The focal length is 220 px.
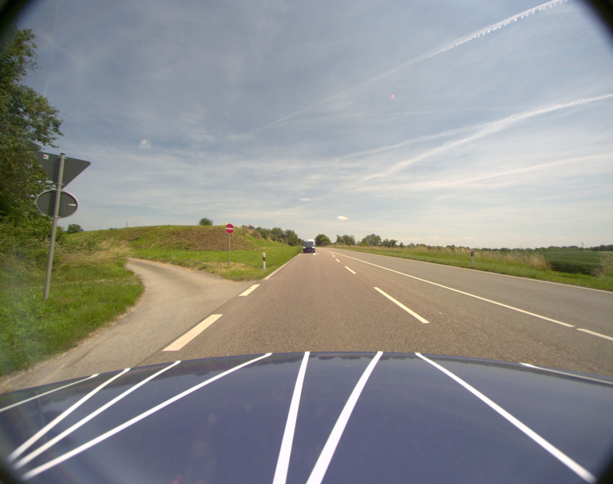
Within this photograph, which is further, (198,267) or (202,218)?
(202,218)

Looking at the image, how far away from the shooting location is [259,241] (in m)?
32.9

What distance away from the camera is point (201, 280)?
9978 mm

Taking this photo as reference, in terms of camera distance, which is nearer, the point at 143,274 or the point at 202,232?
the point at 143,274

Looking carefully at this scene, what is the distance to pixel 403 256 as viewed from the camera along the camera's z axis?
1993cm

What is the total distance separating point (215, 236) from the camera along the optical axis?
26.6 meters

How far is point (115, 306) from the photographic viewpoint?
5390 millimetres

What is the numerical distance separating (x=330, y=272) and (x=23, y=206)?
731 inches

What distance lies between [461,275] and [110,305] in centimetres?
1289

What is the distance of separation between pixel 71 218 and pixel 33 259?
18.1 ft

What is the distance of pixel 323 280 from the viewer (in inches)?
367

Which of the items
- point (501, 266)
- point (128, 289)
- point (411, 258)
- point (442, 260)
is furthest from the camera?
point (411, 258)

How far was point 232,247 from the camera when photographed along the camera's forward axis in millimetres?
25631

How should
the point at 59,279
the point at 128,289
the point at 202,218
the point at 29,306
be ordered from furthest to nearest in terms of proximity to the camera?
the point at 202,218 > the point at 59,279 > the point at 128,289 > the point at 29,306

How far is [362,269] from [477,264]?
22.2 ft

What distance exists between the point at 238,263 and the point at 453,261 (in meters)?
15.1

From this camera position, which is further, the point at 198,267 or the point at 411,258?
the point at 411,258

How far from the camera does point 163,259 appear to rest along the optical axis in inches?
654

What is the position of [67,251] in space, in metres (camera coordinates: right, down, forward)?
(-10.98, 0.31, 9.85)

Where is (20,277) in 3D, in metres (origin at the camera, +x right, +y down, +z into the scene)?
(-9.14, 1.06, 6.86)

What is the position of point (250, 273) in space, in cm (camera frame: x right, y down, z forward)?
(-316, 157, 1180)

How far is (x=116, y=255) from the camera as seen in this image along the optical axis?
11.1 meters

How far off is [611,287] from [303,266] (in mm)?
12536
